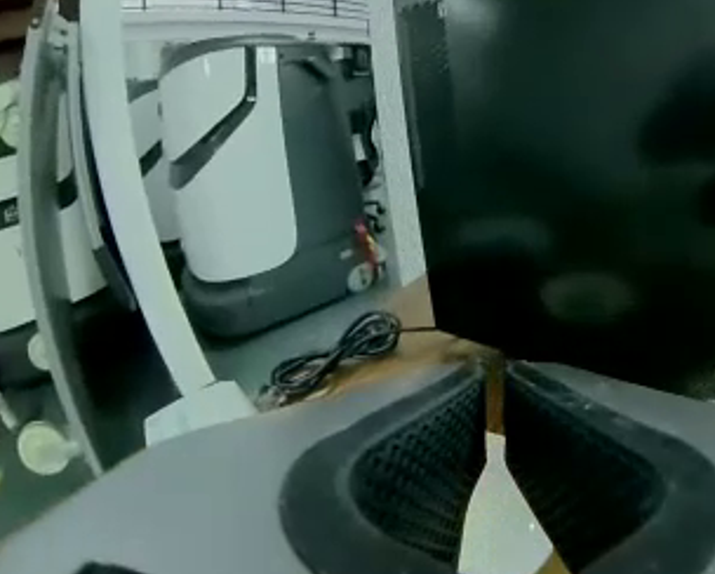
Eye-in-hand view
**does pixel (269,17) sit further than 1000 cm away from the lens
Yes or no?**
no

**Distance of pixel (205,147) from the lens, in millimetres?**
1182 mm

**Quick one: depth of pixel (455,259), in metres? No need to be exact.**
0.43 m

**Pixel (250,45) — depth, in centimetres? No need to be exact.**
109 cm

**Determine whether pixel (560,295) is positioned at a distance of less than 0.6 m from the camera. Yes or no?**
yes

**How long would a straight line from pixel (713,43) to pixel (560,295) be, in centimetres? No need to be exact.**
28 cm

